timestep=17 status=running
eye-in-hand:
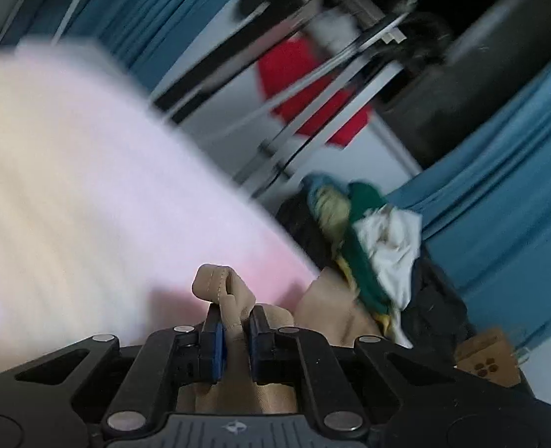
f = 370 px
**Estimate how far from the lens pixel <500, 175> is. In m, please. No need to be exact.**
about 1.33 metres

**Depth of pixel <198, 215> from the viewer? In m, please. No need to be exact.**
about 0.26 metres

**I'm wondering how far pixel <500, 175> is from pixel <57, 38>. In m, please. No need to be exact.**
about 1.90 metres

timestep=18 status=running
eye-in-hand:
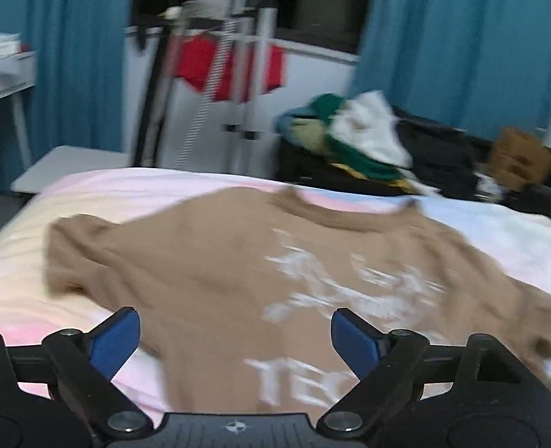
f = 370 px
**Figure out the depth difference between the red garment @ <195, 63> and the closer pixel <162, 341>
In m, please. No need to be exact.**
about 0.89 metres

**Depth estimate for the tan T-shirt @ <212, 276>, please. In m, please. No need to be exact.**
about 0.36 metres

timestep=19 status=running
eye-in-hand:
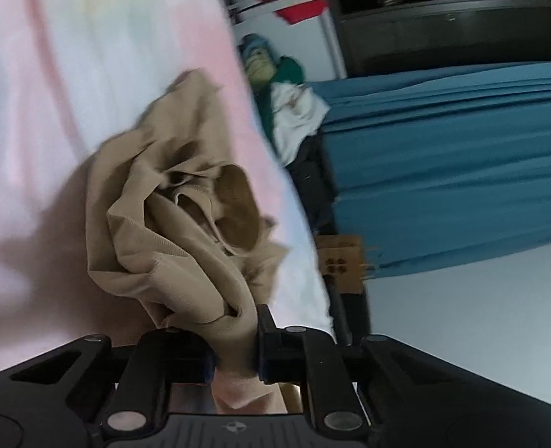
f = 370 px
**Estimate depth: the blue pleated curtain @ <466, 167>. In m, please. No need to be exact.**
about 1.87 metres

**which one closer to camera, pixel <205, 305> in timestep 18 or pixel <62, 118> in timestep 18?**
pixel <205, 305> in timestep 18

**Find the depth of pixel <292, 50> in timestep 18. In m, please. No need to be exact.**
about 1.52 metres

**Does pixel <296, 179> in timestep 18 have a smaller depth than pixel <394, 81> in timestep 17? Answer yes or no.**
yes

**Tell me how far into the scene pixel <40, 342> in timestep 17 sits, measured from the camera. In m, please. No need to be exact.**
about 0.12 metres

